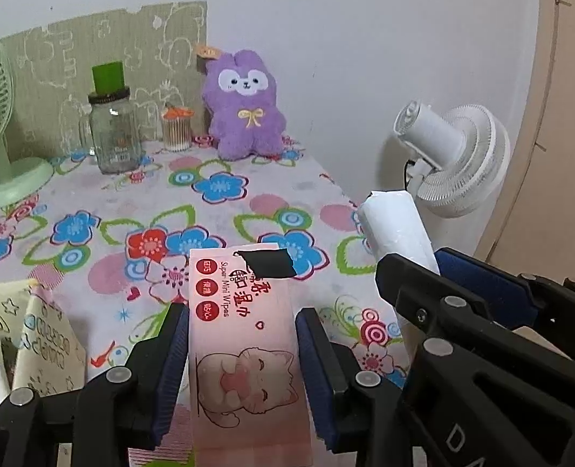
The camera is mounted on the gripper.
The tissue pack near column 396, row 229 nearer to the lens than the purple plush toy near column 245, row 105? Yes
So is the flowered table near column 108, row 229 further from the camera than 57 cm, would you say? No
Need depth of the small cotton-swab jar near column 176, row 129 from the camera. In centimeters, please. Its depth is about 56.3 cm.
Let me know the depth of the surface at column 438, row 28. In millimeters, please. Its depth is about 683 mm.
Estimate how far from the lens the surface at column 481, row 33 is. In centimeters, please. The surface at column 481, row 33 sits about 72.1 cm away.
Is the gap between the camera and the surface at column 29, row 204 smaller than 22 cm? No
